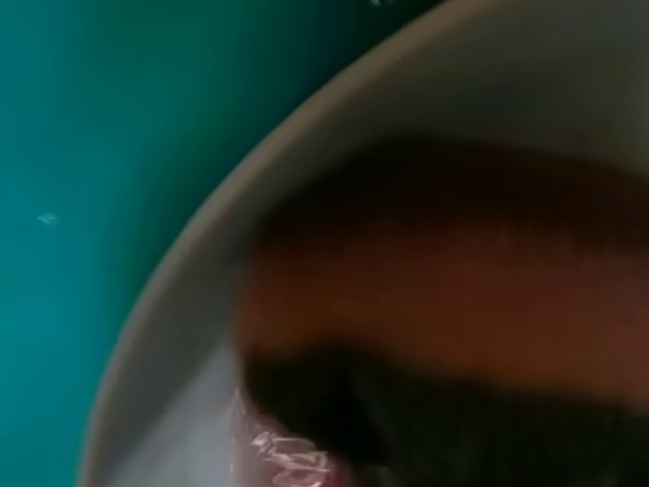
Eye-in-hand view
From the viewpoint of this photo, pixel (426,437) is 7 cm away.
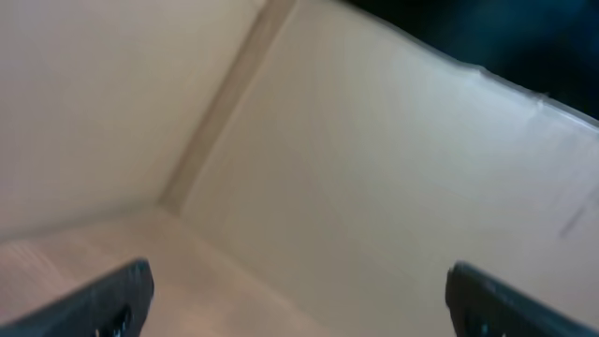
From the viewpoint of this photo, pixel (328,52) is 81 cm away.
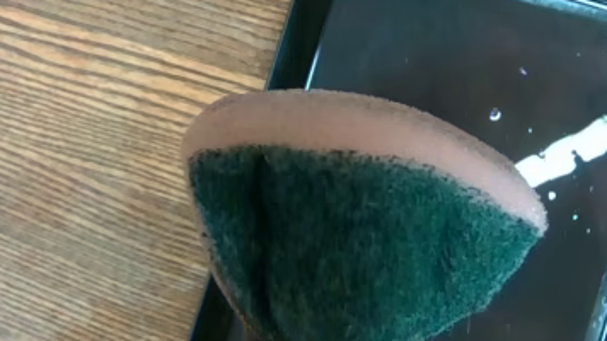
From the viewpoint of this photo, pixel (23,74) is 30 cm away.
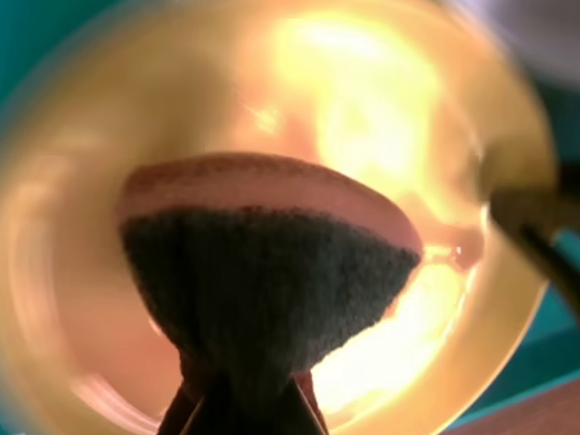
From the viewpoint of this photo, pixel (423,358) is 19 cm away.
